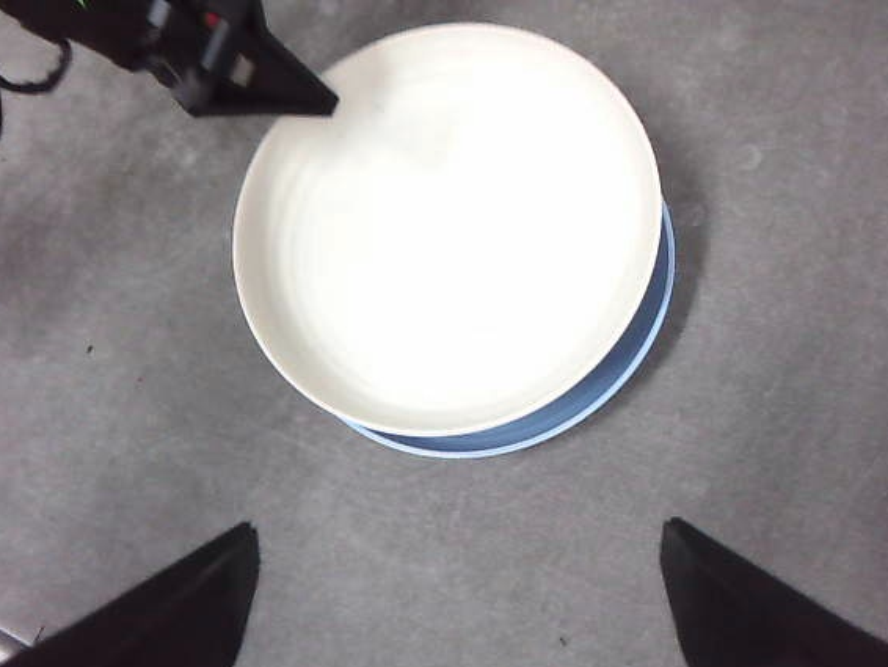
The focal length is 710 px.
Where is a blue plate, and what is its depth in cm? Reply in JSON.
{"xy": [636, 338], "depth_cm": 32.8}
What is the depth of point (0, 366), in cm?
43.2
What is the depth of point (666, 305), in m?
0.33
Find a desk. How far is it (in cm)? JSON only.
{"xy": [793, 393], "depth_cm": 32.5}
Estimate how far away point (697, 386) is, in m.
0.34
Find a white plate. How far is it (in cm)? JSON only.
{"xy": [449, 220], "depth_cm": 36.7}
